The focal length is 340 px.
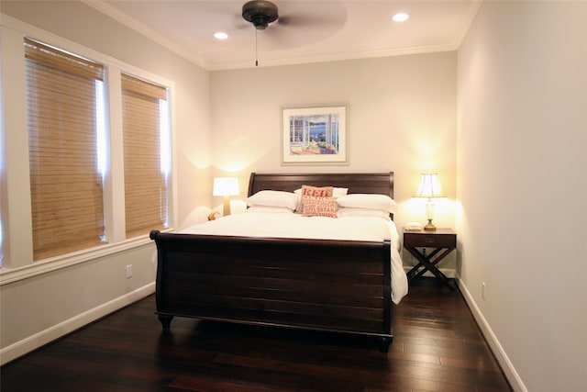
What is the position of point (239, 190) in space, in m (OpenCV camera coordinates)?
(-0.74, -0.08, 4.66)

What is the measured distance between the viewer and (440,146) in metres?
4.00

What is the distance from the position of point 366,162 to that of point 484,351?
2.43 metres

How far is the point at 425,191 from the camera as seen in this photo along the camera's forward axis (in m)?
3.76

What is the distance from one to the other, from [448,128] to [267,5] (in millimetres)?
2452

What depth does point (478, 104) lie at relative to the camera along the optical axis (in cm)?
287

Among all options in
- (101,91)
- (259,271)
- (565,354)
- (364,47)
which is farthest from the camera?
(364,47)

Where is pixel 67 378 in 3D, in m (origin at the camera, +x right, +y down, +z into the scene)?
(-1.39, 1.12, 2.08)

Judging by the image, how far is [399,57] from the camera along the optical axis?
4.04 m

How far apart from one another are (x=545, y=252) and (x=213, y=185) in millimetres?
3944

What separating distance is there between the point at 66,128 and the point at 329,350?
2625 mm

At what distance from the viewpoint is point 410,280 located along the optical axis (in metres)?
3.87

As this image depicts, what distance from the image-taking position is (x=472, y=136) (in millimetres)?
3090

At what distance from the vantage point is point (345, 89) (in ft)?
13.9

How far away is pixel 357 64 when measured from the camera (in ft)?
13.7

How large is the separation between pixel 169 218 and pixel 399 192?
276 centimetres

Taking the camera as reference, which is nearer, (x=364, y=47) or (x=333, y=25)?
(x=333, y=25)

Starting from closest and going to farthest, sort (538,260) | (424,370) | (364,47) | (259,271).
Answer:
(538,260) → (424,370) → (259,271) → (364,47)

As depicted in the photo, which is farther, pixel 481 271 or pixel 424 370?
pixel 481 271

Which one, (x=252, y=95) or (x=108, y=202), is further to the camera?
(x=252, y=95)

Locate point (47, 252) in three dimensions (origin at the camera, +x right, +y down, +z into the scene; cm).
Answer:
(-187, 43, 257)

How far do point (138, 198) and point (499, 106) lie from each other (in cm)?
325

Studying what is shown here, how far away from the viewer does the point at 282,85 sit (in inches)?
175
